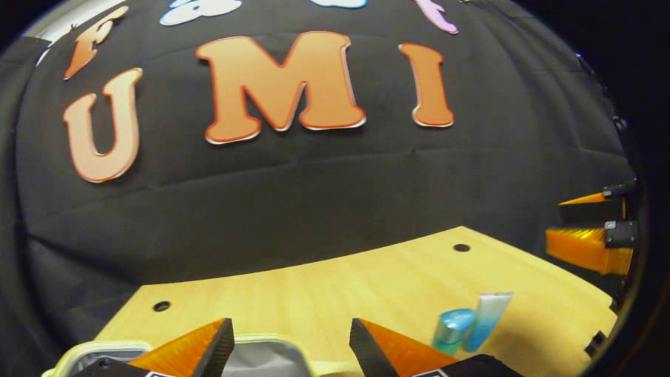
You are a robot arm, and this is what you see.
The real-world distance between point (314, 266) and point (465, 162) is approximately 62 centimeters.
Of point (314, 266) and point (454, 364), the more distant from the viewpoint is point (314, 266).
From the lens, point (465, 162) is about 72 centimeters away.
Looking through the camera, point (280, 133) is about 54 centimeters away.
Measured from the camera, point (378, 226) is 68 centimeters away.
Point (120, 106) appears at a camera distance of 38 centimeters.
